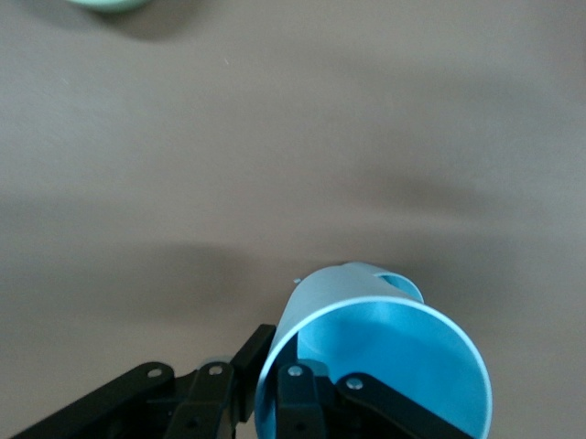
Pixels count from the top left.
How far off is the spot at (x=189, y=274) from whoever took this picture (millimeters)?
350

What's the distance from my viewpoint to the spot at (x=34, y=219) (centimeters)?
32.3

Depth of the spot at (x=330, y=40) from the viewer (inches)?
13.3

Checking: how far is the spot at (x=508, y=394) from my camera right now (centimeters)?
42.3

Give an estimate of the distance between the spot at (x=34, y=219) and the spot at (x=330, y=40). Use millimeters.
324

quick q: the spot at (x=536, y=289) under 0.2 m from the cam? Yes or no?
no

